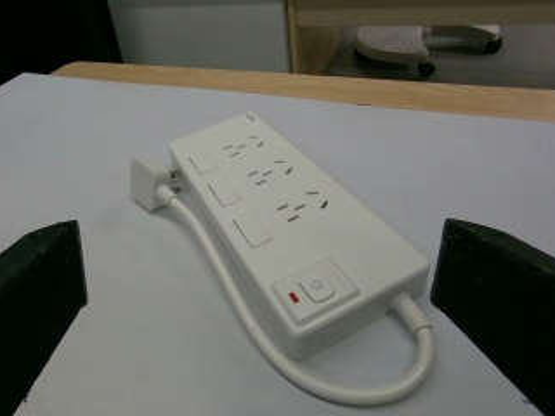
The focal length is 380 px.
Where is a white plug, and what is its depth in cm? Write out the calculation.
Pixel: (146, 182)
Opposite edges: (150, 162), (150, 210)
Span in pixels = 210 - 162 = 48 px
Actual span ≈ 3.9 cm
Distance from the camera = focal length * actual span / span in pixels = 380 * 3.9 / 48 = 30.9 cm
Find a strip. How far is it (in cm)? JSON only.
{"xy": [292, 234], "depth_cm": 22.9}
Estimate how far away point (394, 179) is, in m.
0.284
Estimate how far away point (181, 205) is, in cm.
27.5
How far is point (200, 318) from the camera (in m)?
0.226
